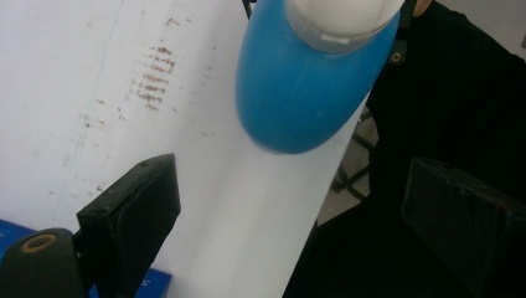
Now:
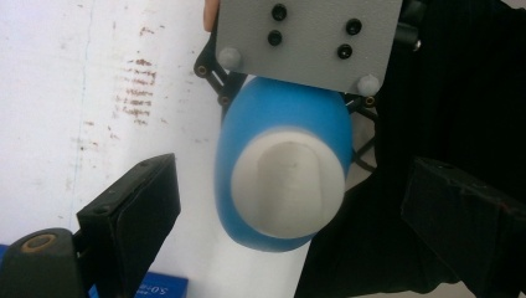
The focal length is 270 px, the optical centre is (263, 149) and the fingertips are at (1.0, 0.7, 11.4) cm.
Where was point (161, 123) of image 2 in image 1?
[172, 112]
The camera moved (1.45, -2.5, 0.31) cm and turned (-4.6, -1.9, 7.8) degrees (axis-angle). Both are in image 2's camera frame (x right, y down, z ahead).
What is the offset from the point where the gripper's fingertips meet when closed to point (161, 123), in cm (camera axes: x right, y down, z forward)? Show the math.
Same point in image 1: (172, 112)
Lens distortion: small
With the camera's turn undone = (172, 112) rotated by (4.6, 1.9, -7.8) degrees = (175, 102)
Parallax in y = 102 − 123 = -21 px
Pixels from centre = 102 − 149 = -47 px
Depth = (focal length × move down − pixels from centre × move ahead) ÷ parallax = (270 × (-2.5) − (-47) × 0.31) ÷ (-21) = (-675 − (-14.57)) ÷ (-21) = -660.43 ÷ (-21) = 31.4 cm
Right of the camera = (x − centre x) × depth ÷ focal length = (161 − 263) × 31.4 ÷ 270 = -11.9 cm
Down from the camera = (y − centre y) × depth ÷ focal length = (123 − 149) × 31.4 ÷ 270 = -3.0 cm
Offset = (right, down, depth) − fingertips = (-11.9, -3.0, 31.4) − (1.0, 0.7, 11.4) = (-12.9, -3.7, 20.0) cm
If I closed now, would that point be between the fingertips? no
